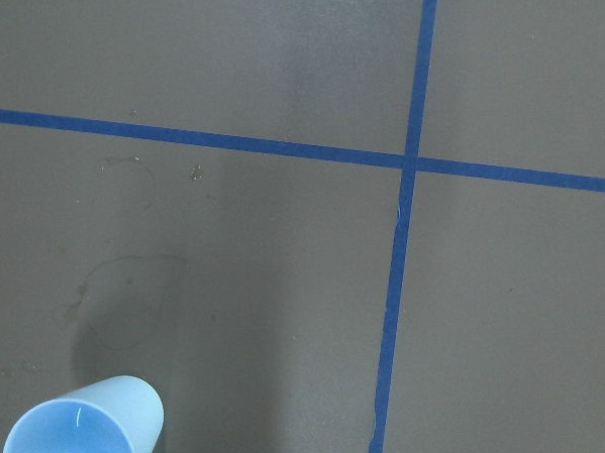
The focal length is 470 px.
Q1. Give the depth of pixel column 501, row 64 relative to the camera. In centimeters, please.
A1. Estimated at 33.8 cm.

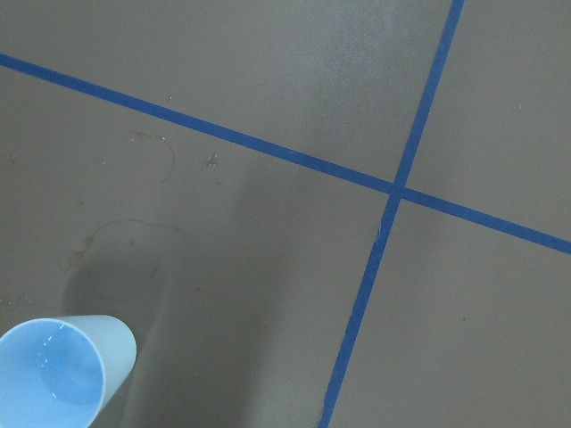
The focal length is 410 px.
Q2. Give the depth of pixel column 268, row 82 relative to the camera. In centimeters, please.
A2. Estimated at 34.9 cm.

